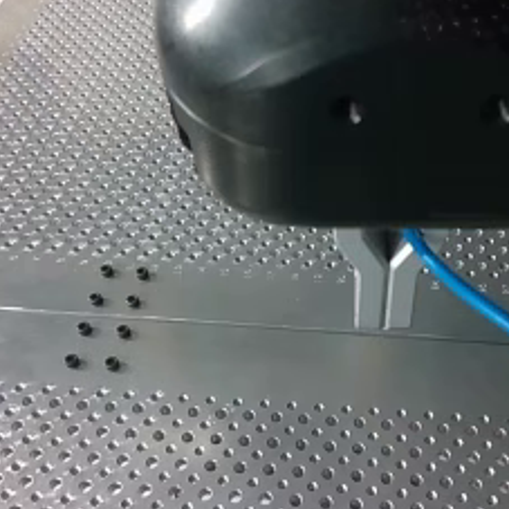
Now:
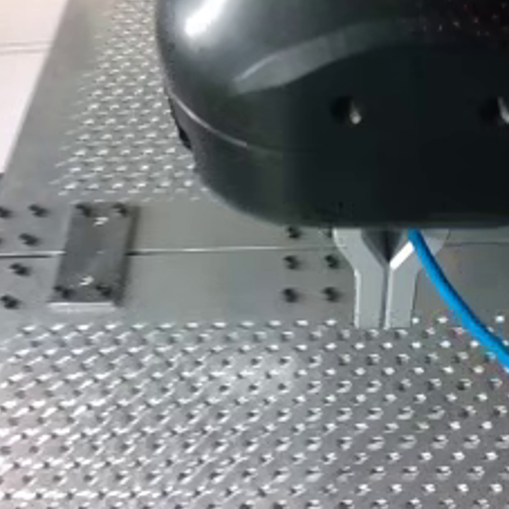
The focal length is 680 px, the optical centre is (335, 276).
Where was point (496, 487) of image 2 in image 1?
out of view
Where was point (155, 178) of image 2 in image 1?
out of view
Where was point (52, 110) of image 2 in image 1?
out of view
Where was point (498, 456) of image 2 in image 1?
out of view
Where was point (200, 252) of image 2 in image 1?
[2, 311]
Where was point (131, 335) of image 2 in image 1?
out of view
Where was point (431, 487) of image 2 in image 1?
out of view
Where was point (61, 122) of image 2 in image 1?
out of view
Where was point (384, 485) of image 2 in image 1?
out of view
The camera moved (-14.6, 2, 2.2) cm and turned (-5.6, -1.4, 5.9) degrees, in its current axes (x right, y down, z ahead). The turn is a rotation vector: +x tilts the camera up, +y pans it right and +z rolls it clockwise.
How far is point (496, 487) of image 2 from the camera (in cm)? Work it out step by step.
In image 1: out of view, so can't triangulate
Depth ≈ 41.4 cm
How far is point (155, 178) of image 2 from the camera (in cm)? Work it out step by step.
In image 1: out of view, so can't triangulate
Depth ≈ 58.1 cm
